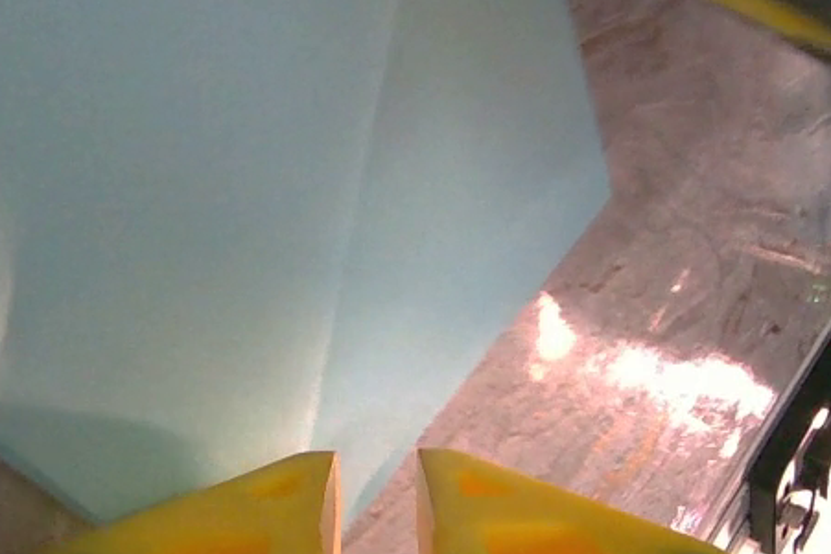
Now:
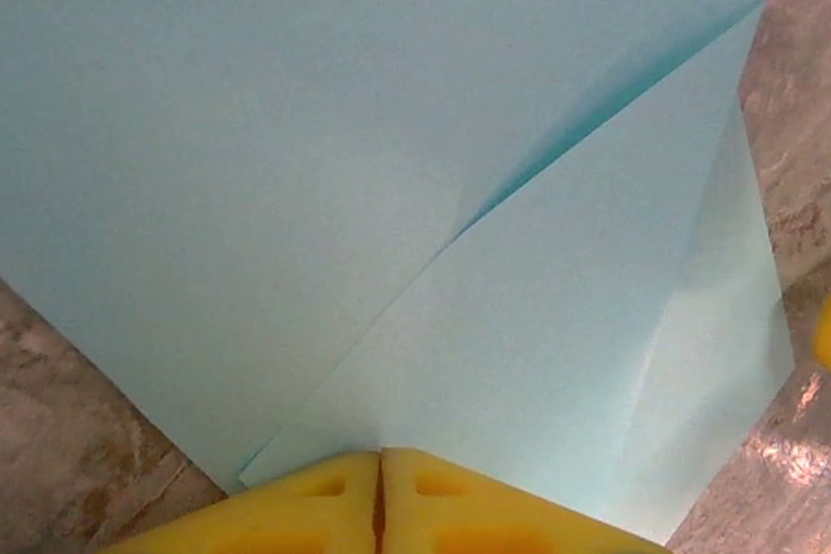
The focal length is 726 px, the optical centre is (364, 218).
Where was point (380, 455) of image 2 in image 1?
on the gripper
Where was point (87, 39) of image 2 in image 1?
out of view
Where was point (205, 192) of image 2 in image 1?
out of view
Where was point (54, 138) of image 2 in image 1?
out of view
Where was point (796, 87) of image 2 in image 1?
out of view
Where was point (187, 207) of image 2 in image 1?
out of view
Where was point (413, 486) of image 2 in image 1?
on the gripper
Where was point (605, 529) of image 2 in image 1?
on the gripper
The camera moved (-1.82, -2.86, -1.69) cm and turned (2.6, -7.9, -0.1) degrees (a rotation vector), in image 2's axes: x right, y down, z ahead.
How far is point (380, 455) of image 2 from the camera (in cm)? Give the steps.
Same point in image 1: it moves with the camera, so can't triangulate
Depth by eye ≈ 8.7 cm
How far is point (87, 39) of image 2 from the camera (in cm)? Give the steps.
Same point in image 1: out of view, so can't triangulate
Depth by eye ≈ 6.2 cm
